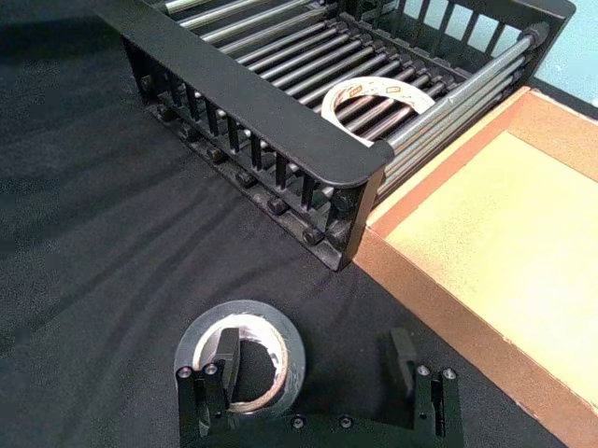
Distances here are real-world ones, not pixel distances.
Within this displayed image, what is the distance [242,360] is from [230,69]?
0.15 metres

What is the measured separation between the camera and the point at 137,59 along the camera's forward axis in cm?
26.8

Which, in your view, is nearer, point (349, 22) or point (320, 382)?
point (320, 382)

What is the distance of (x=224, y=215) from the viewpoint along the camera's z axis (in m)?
0.25

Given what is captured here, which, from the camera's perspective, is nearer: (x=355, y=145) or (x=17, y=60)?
(x=355, y=145)

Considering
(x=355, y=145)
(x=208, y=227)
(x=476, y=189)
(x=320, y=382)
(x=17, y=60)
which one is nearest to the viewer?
(x=355, y=145)

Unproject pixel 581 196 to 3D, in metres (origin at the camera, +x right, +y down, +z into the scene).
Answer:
(0.209, -0.025, 0.272)

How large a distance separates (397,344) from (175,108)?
9.16 inches

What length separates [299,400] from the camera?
18.0 cm

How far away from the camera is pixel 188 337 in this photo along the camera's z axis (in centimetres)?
17.2

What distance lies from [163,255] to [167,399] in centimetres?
8.5

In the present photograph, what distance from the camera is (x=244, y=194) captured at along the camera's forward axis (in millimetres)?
257

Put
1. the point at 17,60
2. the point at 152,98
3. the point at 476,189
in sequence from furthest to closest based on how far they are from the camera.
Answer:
the point at 17,60
the point at 152,98
the point at 476,189

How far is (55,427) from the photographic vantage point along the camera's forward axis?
0.17m

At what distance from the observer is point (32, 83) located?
1.049 feet

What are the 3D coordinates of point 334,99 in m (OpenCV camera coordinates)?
(0.025, -0.101, 0.285)

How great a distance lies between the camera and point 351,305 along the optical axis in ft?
0.69

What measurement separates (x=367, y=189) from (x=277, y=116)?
0.180 feet

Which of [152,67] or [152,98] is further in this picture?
[152,98]

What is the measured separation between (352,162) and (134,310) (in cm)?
14.4

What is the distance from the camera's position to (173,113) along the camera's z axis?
0.972 ft

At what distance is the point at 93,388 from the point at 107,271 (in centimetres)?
6.7

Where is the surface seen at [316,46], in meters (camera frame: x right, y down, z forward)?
(0.015, -0.184, 0.366)
